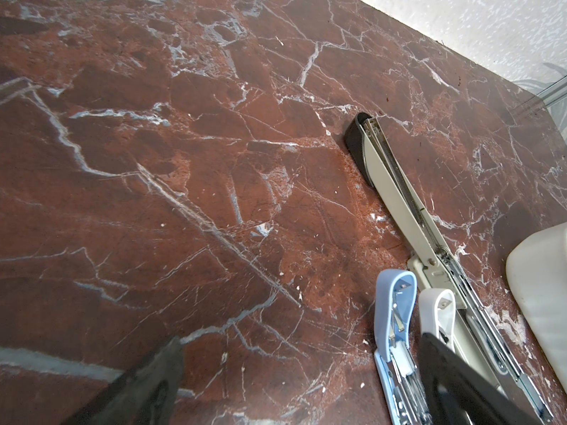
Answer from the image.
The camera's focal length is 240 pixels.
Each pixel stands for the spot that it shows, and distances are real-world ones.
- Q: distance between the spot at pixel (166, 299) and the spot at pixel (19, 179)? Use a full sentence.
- From the spot at pixel (166, 299) to the spot at pixel (19, 179) it is 10.0 cm.
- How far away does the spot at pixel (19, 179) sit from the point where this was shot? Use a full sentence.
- In camera coordinates, the spot at pixel (19, 179) has a depth of 14.0 cm.
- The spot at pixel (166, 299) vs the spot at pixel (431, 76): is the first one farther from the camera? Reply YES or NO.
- NO
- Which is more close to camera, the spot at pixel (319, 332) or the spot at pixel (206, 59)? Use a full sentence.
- Weighing the spot at pixel (319, 332) against the spot at pixel (206, 59) for camera distance, the nearer is the spot at pixel (319, 332).
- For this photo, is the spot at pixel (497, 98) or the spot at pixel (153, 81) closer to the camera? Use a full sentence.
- In this photo, of the spot at pixel (497, 98) and the spot at pixel (153, 81), the one closer to the camera is the spot at pixel (153, 81).
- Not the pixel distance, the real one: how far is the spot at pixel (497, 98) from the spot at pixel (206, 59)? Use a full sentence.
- The spot at pixel (206, 59) lies at a distance from the spot at pixel (497, 98) of about 54.7 cm.
